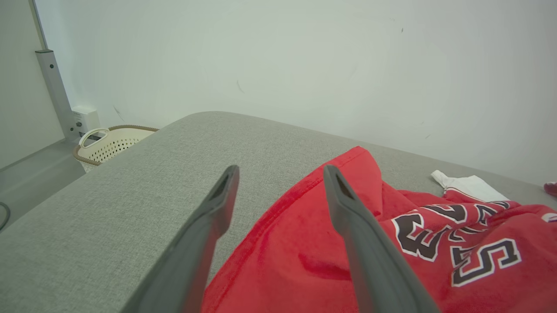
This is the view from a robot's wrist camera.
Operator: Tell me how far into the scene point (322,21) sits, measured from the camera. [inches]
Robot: about 20.1 in
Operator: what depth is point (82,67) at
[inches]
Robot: about 26.7 in
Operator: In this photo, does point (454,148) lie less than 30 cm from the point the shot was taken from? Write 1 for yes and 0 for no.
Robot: 0
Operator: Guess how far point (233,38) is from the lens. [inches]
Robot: about 22.1 in
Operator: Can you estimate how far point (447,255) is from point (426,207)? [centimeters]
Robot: about 5.0 cm
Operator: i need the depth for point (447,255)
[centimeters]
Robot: about 19.6 cm
